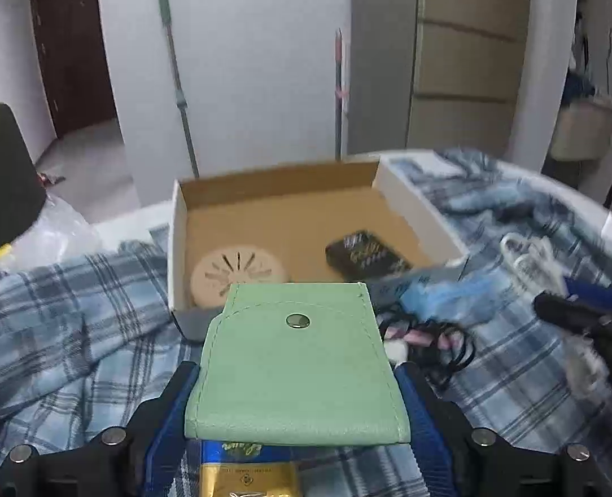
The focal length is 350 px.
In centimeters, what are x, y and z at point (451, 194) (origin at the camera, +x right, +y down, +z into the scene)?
(17.8, -6.9, 39.6)

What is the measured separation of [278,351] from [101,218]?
80.68 inches

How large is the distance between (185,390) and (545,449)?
9.45 inches

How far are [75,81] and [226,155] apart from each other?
2.941 meters

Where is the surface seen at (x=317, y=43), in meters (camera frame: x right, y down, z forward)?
(0.048, -0.835, 1.229)

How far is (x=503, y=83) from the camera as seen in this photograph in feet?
3.391

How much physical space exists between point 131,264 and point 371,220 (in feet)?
0.815

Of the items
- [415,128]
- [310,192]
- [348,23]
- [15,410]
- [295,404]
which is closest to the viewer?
[295,404]

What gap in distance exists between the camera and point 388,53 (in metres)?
1.048

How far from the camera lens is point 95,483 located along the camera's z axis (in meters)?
0.048

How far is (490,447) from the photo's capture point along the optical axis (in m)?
0.063

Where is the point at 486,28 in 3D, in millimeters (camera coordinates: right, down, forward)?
(602, -749, 872)

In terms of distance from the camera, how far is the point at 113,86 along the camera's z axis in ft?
3.419

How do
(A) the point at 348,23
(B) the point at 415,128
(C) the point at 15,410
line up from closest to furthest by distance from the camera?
(C) the point at 15,410
(B) the point at 415,128
(A) the point at 348,23

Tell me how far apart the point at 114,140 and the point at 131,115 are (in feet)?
6.848

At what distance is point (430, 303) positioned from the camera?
0.249 metres

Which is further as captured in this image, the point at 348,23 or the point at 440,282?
the point at 348,23

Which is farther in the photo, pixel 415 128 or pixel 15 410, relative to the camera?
pixel 415 128

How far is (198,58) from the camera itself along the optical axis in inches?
43.74

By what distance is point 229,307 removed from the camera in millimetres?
146

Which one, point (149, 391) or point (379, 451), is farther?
point (149, 391)

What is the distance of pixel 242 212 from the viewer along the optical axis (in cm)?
37.4

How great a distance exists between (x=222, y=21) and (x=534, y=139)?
1.480 m
